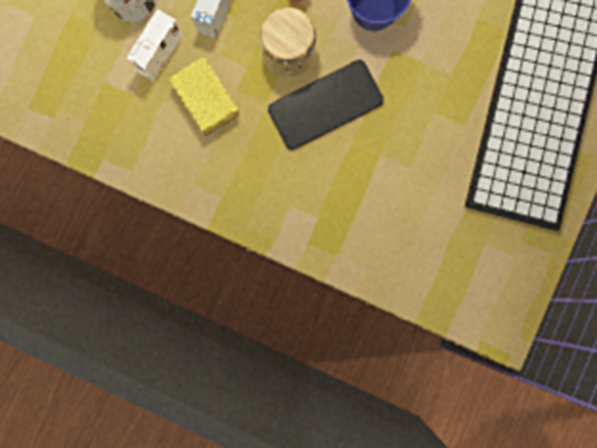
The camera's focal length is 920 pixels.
Check whether the distance from the camera to the keyboard at (542, 94) exceeds 2.7 metres. Answer yes or no.
no
The keyboard at (542, 94) from the box at (155, 44), distance, in m? Number only.
0.53
Looking at this photo, what's the depth of the box at (155, 44), in m? Number only.
1.23
